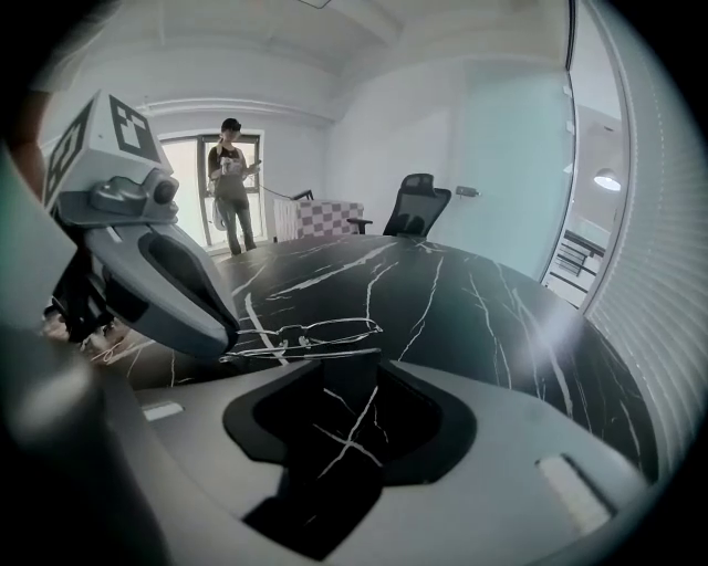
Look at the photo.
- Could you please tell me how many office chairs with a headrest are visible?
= There is one office chair with a headrest.
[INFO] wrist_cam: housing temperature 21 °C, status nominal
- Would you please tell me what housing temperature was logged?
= 21 °C
- How far from the camera would you say the spot at pixel (341,286) is, in m? Number only.
= 0.24
- From the camera, how far is the spot at pixel (304,148), in m? Number only.
= 2.26
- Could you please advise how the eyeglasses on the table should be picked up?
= Gently by the frame, avoiding the lenses
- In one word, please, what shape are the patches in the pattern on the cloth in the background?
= Square
